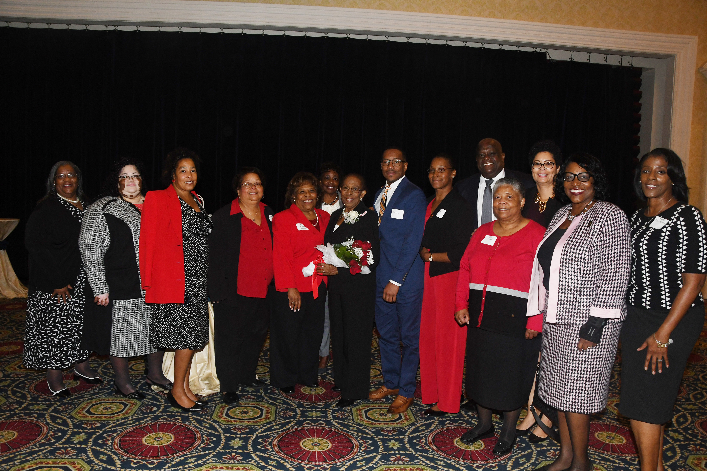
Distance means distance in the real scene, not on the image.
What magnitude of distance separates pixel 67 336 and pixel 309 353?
1907 millimetres

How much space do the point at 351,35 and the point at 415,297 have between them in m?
5.36

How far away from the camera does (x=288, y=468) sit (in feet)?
8.60

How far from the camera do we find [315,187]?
141 inches

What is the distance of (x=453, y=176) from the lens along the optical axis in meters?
3.43

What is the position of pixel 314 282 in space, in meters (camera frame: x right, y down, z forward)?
(-0.31, 0.37, 3.54)

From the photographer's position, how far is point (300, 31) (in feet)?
23.8

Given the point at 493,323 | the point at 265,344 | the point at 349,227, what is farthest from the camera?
the point at 265,344

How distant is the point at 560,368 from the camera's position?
238cm

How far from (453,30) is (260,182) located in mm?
4937

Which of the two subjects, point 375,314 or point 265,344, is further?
point 265,344

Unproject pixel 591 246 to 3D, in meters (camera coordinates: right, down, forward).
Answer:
(1.21, 0.06, 2.29)

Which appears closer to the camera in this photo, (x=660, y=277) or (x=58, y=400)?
(x=660, y=277)

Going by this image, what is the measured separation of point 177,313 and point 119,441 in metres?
0.87

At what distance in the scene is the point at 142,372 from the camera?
4.14 metres

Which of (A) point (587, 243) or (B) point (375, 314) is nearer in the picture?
(A) point (587, 243)

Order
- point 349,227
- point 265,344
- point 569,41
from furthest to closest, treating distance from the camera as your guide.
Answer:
point 569,41 > point 265,344 > point 349,227

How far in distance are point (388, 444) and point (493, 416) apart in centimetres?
96

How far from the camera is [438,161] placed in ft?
10.9

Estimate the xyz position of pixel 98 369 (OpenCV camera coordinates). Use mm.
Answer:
(-2380, 1246, 4188)

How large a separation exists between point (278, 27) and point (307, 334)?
5190 mm

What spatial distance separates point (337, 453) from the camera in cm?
279

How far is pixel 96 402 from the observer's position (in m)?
3.46
